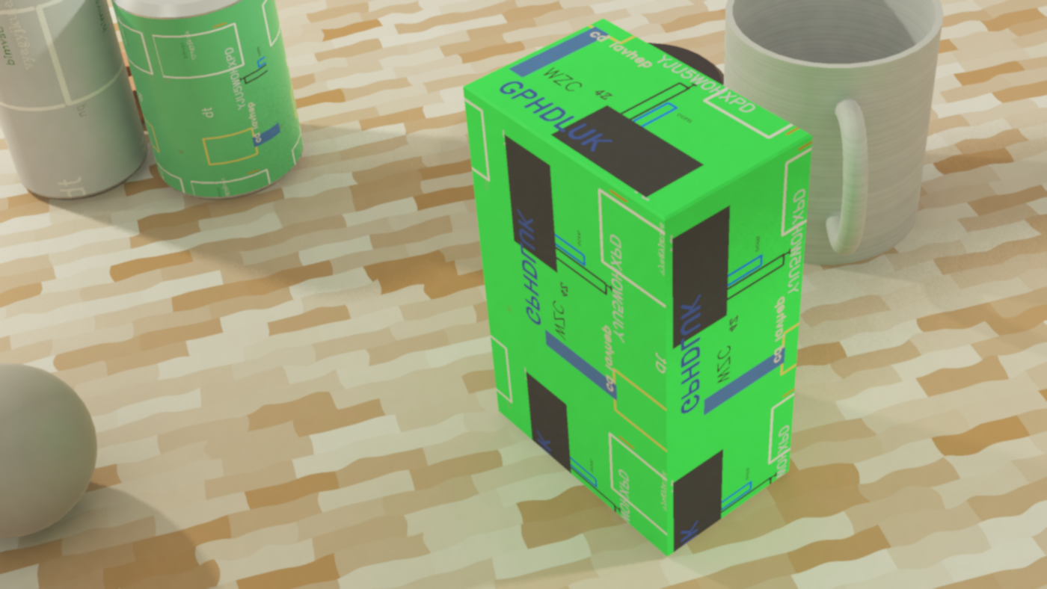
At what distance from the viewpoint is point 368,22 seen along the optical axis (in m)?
0.870

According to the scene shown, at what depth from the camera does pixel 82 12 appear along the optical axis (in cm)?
70.1

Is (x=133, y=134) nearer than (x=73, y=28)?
No

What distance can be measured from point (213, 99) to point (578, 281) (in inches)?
10.39

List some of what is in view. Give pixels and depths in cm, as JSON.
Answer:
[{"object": "box", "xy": [641, 273], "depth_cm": 48.3}]

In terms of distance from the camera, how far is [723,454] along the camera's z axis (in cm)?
55.0

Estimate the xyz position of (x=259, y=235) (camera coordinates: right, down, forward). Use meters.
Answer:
(-0.127, -0.029, 0.726)

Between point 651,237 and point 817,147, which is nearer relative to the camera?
point 651,237

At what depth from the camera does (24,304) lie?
2.291 ft

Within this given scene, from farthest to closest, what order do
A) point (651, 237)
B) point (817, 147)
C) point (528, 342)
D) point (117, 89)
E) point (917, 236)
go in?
point (117, 89) > point (917, 236) > point (817, 147) > point (528, 342) > point (651, 237)

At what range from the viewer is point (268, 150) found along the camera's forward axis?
0.738 meters

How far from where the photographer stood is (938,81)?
2.577ft

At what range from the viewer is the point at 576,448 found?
581 mm

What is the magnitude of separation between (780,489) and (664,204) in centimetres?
16.8

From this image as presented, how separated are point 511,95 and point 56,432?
0.694 ft

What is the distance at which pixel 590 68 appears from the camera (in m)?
0.523

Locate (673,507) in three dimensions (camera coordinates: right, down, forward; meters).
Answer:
(0.054, 0.077, 0.546)

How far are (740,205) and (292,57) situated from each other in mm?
430
